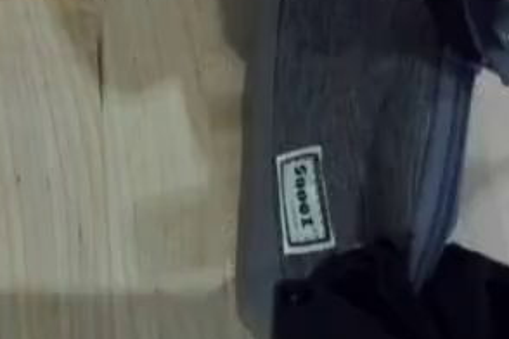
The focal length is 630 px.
> Give an estimate of the overall length of the small white label at (x=302, y=199). In millimeters, please. Answer in JSON.
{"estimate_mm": 39}
